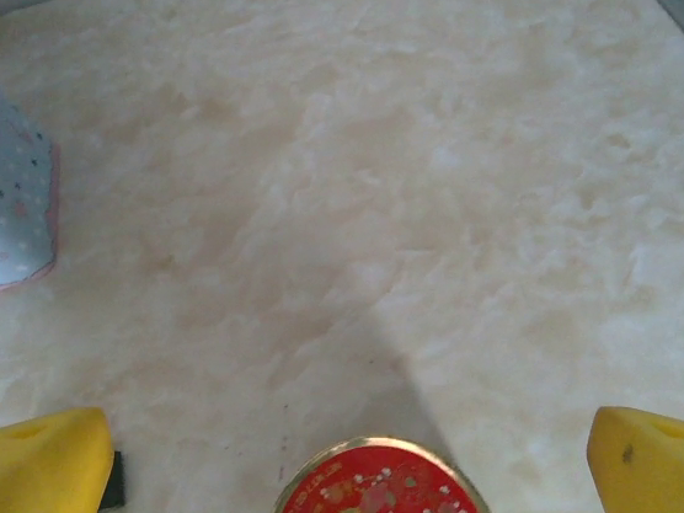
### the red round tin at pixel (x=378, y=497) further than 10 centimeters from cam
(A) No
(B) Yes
B

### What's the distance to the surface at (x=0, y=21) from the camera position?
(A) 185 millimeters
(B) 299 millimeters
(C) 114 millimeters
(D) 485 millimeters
D

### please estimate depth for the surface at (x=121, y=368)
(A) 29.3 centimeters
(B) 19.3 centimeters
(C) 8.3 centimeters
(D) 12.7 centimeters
A

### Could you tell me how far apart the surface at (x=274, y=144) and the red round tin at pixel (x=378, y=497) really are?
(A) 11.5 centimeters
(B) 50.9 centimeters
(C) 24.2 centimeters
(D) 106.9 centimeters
C

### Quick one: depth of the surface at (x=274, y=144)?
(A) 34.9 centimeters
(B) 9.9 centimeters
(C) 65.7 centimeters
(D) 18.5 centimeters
A

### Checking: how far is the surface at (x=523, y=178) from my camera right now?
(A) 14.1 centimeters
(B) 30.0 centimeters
B

